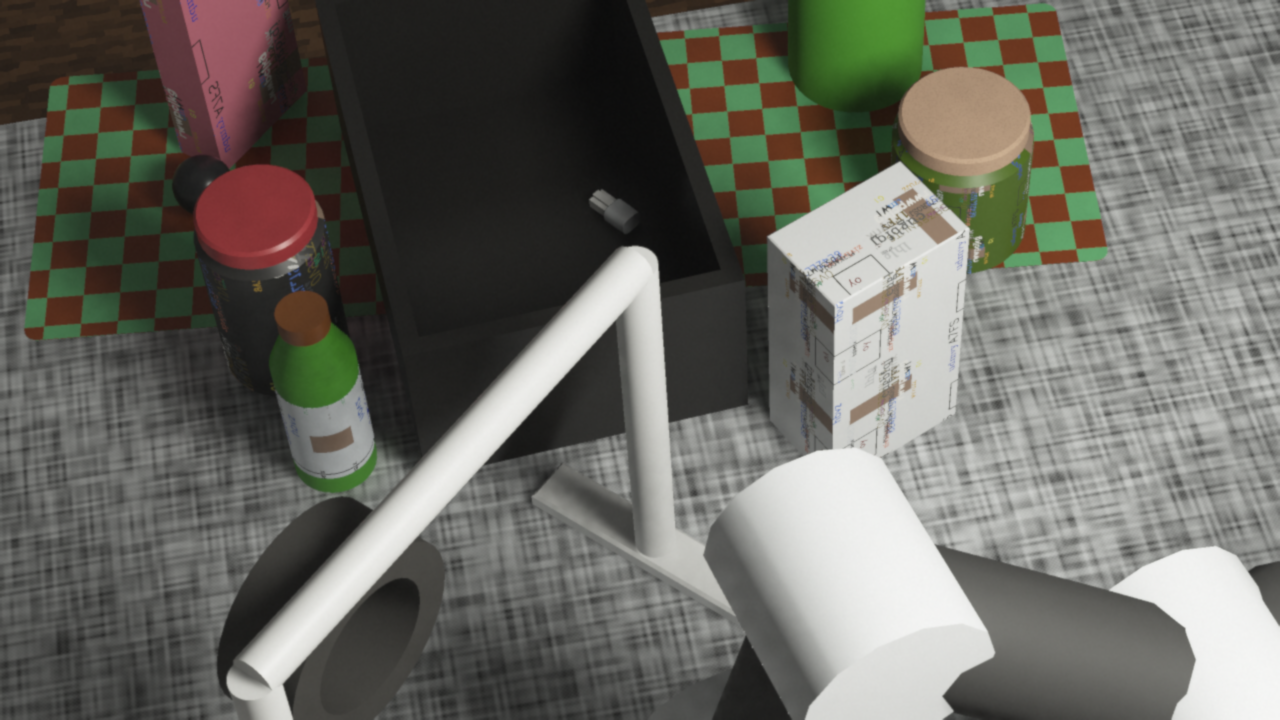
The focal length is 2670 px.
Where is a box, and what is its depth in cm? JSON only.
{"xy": [866, 317], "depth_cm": 147.2}
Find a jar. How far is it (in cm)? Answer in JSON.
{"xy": [261, 261], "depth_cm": 153.9}
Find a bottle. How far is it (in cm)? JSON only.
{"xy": [321, 396], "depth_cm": 152.3}
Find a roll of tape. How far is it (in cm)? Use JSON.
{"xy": [367, 637], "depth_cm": 134.4}
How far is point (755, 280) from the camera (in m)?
1.681
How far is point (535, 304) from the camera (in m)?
1.674
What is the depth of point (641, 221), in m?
1.712
